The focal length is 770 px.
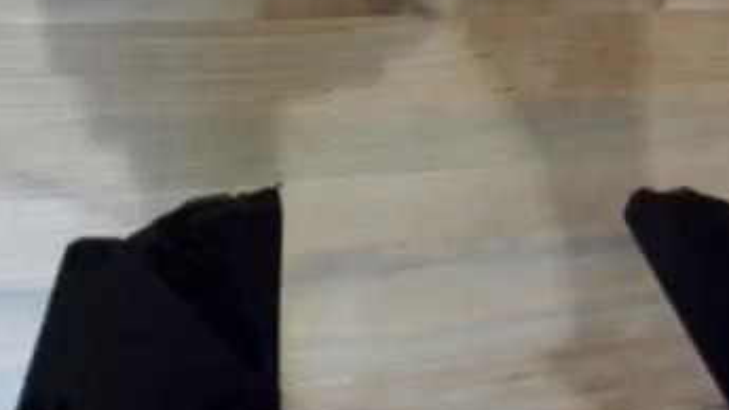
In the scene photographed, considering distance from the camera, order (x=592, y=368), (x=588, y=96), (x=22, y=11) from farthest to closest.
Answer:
(x=592, y=368) > (x=588, y=96) > (x=22, y=11)

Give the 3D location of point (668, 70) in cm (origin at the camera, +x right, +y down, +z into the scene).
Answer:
(18.2, -8.2, 48.3)

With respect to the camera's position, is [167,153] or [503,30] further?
[503,30]

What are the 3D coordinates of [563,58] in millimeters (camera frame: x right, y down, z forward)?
(114, -85, 454)

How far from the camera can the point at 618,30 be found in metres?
0.459

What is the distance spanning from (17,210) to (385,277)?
0.714 feet

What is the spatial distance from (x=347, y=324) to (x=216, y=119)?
0.162 m

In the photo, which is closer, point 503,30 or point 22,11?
point 22,11

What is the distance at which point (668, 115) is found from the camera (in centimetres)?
49.8

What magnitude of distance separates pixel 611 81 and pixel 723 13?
79 millimetres

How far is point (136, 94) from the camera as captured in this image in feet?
1.241

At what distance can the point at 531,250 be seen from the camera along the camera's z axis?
0.508 m

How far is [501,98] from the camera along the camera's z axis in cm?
45.2

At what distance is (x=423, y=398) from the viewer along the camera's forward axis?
20.95 inches

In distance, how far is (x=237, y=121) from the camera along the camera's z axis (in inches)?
15.87

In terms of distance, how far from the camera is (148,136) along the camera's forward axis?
0.390 m

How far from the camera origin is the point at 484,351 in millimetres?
532

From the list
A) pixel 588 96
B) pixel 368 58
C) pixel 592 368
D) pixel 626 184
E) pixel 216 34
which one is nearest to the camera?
pixel 216 34

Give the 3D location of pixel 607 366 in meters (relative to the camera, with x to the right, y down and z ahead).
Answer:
(0.170, 0.113, 0.576)

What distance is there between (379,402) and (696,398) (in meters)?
0.259

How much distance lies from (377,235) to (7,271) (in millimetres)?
209

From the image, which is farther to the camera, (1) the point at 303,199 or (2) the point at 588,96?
(2) the point at 588,96
